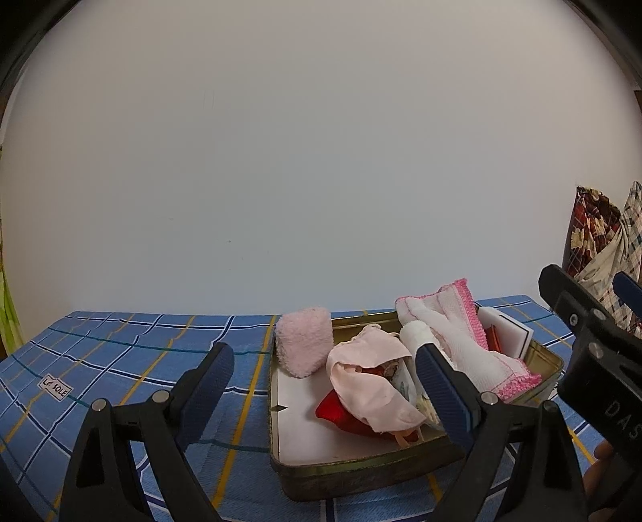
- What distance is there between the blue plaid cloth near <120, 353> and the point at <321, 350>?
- Estimated: 31.3 cm.
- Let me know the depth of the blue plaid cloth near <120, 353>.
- 26.9 cm or so.
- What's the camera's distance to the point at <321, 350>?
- Depth: 25.5 cm.
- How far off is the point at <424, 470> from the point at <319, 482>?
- It comes to 7.7 cm.
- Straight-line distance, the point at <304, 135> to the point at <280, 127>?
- I get 4.2 cm.
